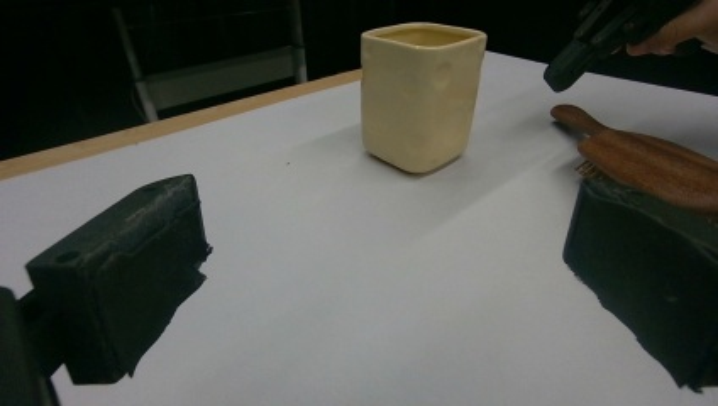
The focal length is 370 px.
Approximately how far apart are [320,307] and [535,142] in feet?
0.957

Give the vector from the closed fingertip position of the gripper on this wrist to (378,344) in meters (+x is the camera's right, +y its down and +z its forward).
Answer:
(0.000, 0.067, 0.077)

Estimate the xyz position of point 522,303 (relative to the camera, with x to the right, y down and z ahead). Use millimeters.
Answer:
(96, 59, 211)

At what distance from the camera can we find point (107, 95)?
141.5 cm

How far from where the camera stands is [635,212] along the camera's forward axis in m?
0.069

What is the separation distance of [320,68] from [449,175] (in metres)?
1.925

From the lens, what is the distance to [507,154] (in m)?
0.356

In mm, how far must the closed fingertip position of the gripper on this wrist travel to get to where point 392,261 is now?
132

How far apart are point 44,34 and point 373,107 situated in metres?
1.500

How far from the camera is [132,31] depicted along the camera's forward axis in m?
1.386

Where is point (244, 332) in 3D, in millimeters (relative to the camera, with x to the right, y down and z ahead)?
(-60, 69, 194)

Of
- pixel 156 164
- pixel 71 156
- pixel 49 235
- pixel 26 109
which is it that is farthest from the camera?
pixel 26 109

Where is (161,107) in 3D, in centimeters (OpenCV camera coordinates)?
(-83.9, -40.8, 156.5)

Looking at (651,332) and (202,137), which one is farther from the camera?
(202,137)

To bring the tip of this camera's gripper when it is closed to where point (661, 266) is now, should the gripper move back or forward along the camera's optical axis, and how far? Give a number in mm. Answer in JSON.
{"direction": "back", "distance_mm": 47}

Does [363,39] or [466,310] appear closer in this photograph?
[466,310]

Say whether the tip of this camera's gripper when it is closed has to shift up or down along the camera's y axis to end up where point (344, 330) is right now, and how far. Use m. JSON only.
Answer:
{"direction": "down", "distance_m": 0.062}

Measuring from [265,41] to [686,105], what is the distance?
1782 millimetres

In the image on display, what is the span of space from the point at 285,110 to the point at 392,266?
0.293m

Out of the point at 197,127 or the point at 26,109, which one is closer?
the point at 197,127

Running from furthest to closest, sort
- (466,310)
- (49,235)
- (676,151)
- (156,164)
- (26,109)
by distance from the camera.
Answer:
1. (26,109)
2. (156,164)
3. (676,151)
4. (49,235)
5. (466,310)

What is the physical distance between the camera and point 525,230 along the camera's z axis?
264 mm

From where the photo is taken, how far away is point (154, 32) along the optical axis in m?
1.547

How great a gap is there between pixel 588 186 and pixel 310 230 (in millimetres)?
205

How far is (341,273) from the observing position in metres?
0.231

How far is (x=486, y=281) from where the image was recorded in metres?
0.225

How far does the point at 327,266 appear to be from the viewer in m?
0.236
